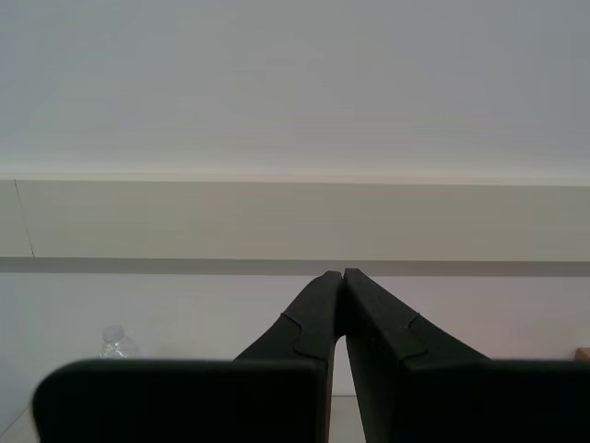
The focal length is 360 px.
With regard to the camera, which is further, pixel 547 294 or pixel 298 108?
pixel 547 294

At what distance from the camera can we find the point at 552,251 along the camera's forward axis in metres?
0.509

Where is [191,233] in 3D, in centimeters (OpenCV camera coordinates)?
(-15.2, 1.2, 49.3)

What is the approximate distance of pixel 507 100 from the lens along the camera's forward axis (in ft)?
1.501

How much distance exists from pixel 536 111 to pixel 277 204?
356 mm

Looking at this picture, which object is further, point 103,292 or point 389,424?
point 103,292

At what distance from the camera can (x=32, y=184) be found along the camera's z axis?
46.9 centimetres

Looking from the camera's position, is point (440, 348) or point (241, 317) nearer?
point (440, 348)

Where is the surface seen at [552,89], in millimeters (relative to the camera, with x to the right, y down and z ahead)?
(318, -171, 454)

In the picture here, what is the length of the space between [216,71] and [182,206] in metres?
0.176

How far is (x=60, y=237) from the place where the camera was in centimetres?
49.4

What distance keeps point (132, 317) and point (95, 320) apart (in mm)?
60

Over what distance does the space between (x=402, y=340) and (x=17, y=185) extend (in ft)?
1.863

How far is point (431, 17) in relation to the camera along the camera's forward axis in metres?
0.425

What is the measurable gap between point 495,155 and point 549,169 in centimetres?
8.1

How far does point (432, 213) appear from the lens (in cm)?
48.6

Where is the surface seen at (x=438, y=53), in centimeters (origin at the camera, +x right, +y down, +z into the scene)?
(16.6, -20.9, 43.8)

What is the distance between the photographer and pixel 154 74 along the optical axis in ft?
1.447

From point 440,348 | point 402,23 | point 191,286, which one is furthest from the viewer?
point 191,286

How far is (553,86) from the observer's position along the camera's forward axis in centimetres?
45.3

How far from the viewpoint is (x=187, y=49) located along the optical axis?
0.432 metres

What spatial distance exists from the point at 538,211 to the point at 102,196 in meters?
0.586

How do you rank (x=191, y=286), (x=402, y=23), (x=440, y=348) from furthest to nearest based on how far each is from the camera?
(x=191, y=286) > (x=402, y=23) > (x=440, y=348)
